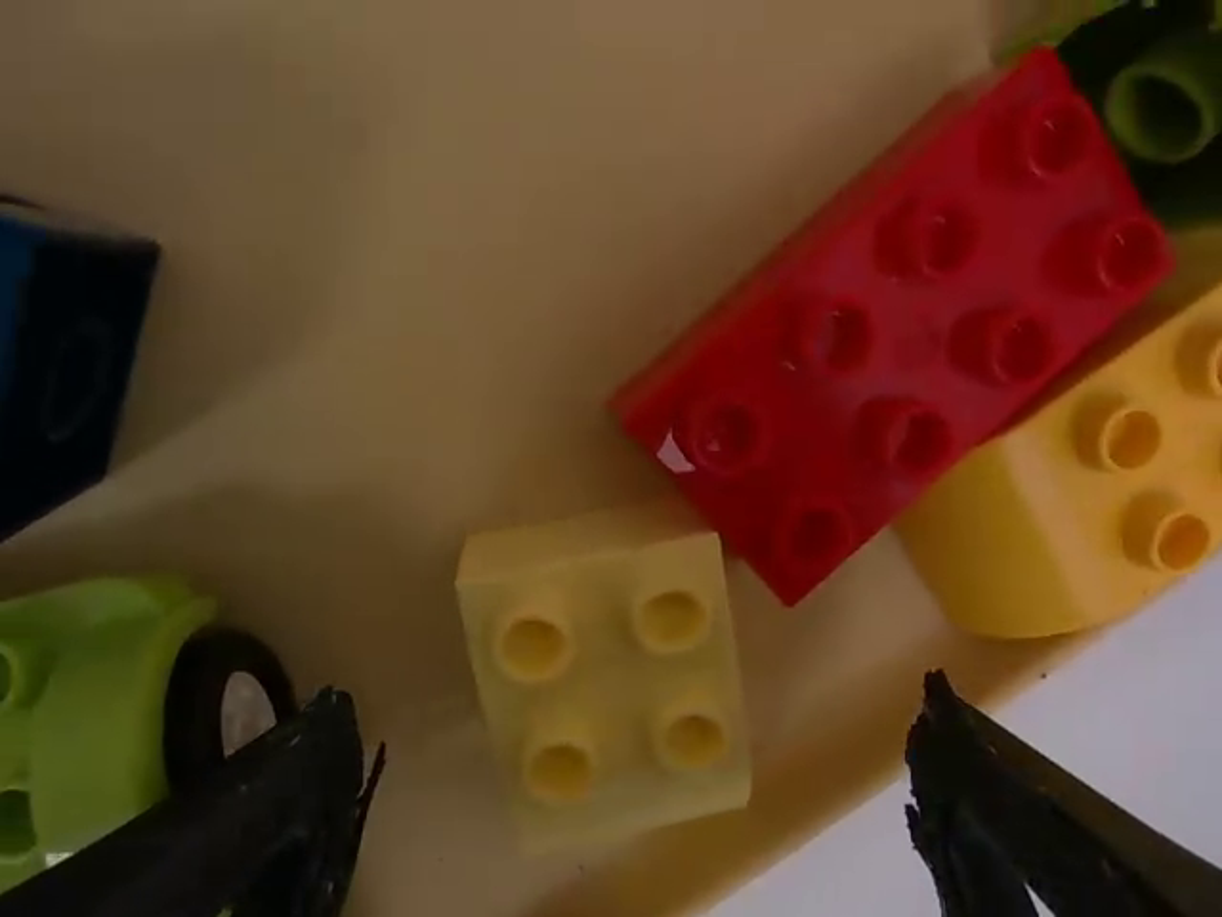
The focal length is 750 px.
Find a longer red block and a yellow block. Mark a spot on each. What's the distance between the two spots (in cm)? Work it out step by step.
Longer red block: pixel (990, 247), depth: about 8.6 cm
Yellow block: pixel (596, 616), depth: about 9.0 cm
Difference across the image: about 6.3 cm
Depth difference = 9.0 - 8.6 = 0.4 cm
Straight-line distance = sqrt(difference across the image^2 + depth difference^2) = sqrt(6.3^2 + 0.4^2) = 6.3 cm
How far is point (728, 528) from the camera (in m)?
0.090
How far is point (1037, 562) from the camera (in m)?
0.099
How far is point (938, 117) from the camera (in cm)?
9.4
